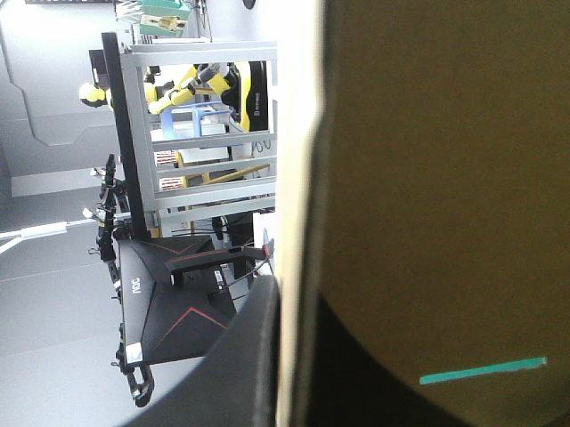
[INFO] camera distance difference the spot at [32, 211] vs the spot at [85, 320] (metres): 1.42
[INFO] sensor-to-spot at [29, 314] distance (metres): 4.04
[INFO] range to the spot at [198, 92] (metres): 3.56
